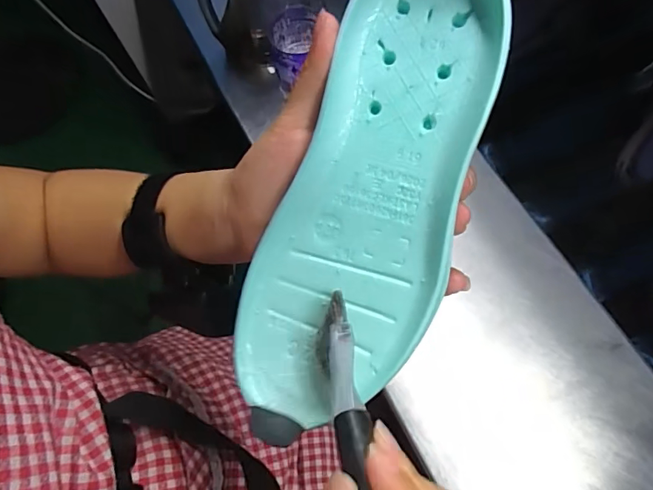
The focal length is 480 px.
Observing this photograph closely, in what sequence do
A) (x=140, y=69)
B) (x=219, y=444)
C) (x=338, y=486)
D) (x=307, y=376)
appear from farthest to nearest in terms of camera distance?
(x=140, y=69) > (x=219, y=444) > (x=307, y=376) > (x=338, y=486)

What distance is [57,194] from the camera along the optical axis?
320 millimetres

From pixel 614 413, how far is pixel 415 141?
394 millimetres

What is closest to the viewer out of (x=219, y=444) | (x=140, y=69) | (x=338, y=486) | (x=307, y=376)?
(x=338, y=486)

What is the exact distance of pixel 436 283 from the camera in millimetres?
219

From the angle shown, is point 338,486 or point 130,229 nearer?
point 338,486

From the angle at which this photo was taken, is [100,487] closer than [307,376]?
No

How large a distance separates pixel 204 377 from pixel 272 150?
28.6cm

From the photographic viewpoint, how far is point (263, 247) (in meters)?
0.23

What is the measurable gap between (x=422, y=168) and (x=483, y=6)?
0.234 feet

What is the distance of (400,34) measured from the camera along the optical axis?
0.695ft

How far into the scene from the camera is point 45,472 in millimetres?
249

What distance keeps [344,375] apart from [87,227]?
0.22m

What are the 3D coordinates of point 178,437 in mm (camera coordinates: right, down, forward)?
(-109, 141, 358)

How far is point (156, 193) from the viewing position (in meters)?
0.28

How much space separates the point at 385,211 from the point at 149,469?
0.824ft

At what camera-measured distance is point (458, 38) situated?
0.21m

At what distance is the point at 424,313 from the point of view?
22.3 centimetres

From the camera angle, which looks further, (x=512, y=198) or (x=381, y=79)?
(x=512, y=198)

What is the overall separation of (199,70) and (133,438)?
1115 mm

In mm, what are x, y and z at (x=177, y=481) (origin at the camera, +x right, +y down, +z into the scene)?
(-104, 164, 341)

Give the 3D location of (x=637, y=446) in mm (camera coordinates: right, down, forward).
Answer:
(285, 183, 452)

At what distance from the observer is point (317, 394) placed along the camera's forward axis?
0.23m
